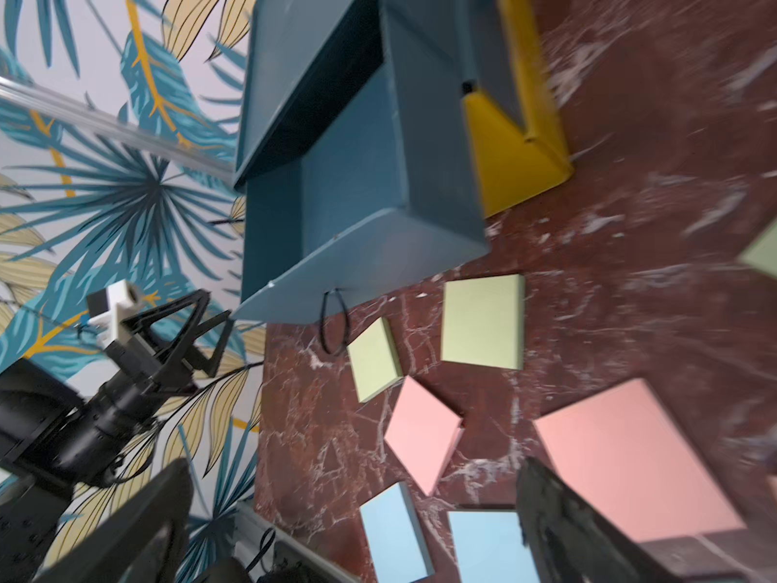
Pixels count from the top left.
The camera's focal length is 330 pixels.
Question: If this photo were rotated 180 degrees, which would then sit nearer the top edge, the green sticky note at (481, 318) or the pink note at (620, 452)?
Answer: The pink note.

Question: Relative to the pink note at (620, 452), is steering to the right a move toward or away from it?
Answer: Toward.

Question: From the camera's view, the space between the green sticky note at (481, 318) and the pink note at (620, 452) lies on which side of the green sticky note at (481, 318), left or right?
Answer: Right.

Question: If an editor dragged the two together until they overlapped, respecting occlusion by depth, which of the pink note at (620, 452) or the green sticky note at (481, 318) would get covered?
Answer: The green sticky note.

